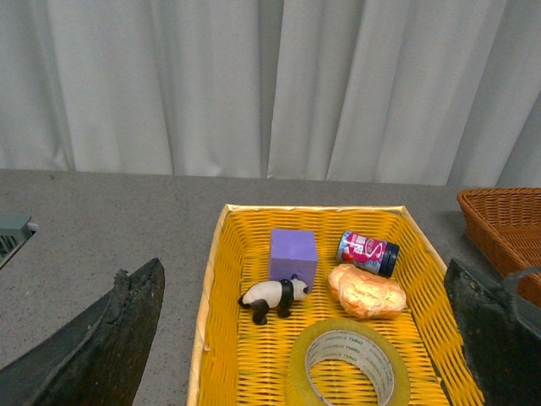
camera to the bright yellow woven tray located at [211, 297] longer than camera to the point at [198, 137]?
nope
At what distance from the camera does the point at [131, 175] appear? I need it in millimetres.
~699 millimetres
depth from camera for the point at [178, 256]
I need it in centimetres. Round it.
~51 centimetres
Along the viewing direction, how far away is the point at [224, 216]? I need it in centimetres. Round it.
~49 centimetres
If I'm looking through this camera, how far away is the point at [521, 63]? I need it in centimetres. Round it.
~59 centimetres
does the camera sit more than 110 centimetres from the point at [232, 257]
nope
